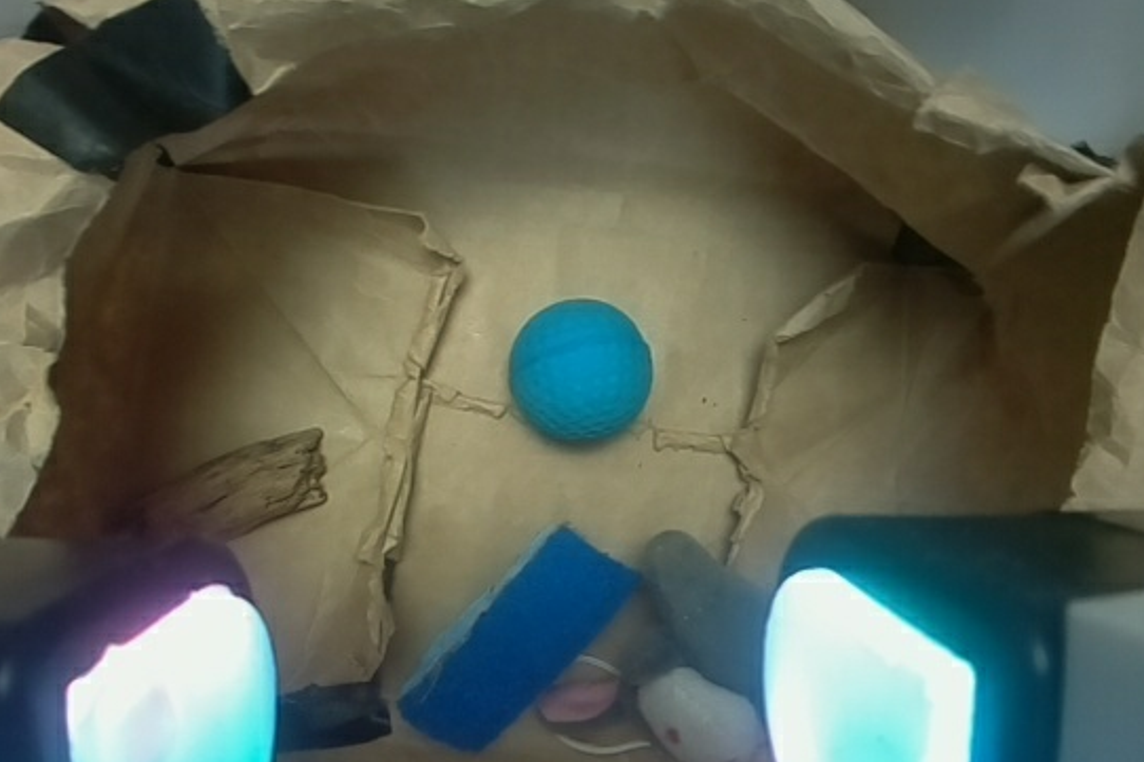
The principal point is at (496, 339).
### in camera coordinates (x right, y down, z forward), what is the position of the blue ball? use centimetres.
2.4, 0.9, 19.3

